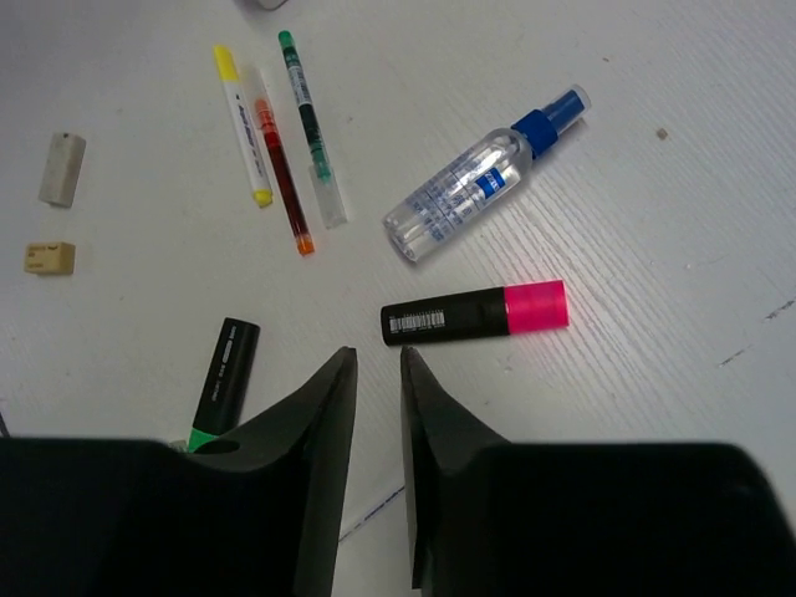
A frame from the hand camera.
Q1. The grey eraser seen at 67,148 is to the right of the end effector, true? Reply YES or NO.
A1. NO

Q2. Looking at the image, is the marker seen at 241,118 situated on the gripper's left or right?
A2. left

Q3. Along the viewing direction, how far away is the grey eraser seen at 67,148?
A3. ~0.363m

Q4. Compute the depth of the marker seen at 241,118 in camera coordinates.
A4. ~0.329m

